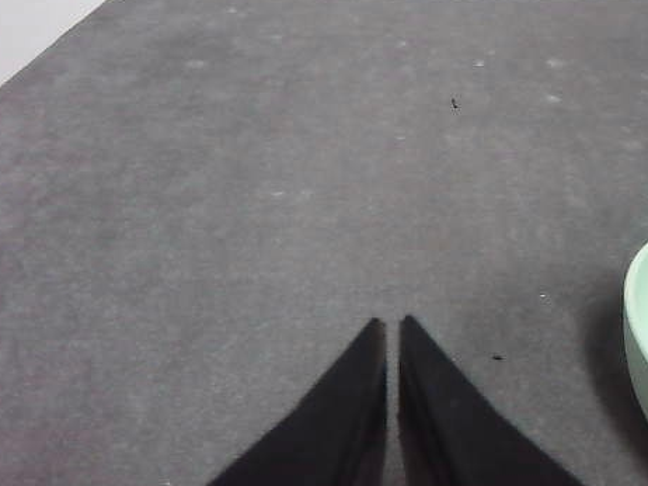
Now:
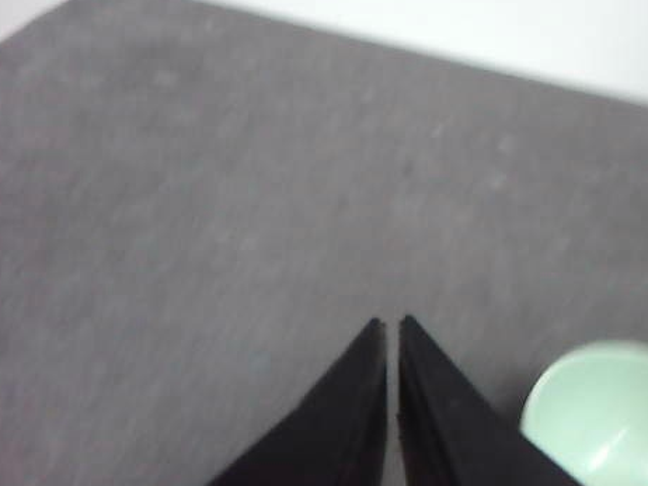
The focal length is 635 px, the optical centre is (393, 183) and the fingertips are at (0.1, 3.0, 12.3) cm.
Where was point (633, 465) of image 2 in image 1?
out of view
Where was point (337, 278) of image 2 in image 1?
[399, 214]
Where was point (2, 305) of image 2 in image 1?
[68, 288]
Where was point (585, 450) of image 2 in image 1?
out of view
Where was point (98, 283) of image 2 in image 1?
[160, 254]
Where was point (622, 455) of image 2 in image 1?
out of view
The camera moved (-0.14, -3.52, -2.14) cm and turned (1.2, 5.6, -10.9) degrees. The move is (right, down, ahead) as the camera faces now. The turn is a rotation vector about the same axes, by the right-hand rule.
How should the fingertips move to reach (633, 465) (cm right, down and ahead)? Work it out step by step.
Match in image 1: out of view, so can't triangulate
Depth ≈ 30.3 cm
Right of the camera ≈ 11.3 cm
Down from the camera ≈ 13.3 cm
From the fingertips = (right, down, depth) - fingertips = (11.3, 13.3, 30.3) - (0.1, 3.0, 12.3) = (11.2, 10.3, 18.0) cm
Between the fingers? no
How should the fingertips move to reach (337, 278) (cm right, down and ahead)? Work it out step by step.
Match in image 1: (399, 214)
Lens distortion: small
With the camera's turn undone = (399, 214) rotated by (-1.2, -5.6, 10.9) degrees = (330, 222)
Shift in y = 222 - 278 = -56 px
Pixels from centre = 222 - 183 = 39 px
Depth = (focal length × move down - pixels from centre × move ahead) / shift = (635 × (-3.52) - 39 × (-2.14)) / (-56) = (-2235.2 - (-83.46)) / (-56) = -2151.74 / (-56) = 38.4 cm
Right of the camera = (x - centre x) × depth / focal length = (337 - 393) × 38.4 / 635 = -3.4 cm
Down from the camera = (y - centre y) × depth / focal length = (278 - 183) × 38.4 / 635 = 5.7 cm
From the fingertips = (right, down, depth) - fingertips = (-3.4, 5.7, 38.4) - (0.1, 3.0, 12.3) = (-3.5, 2.7, 26.1) cm
Between the fingers? no
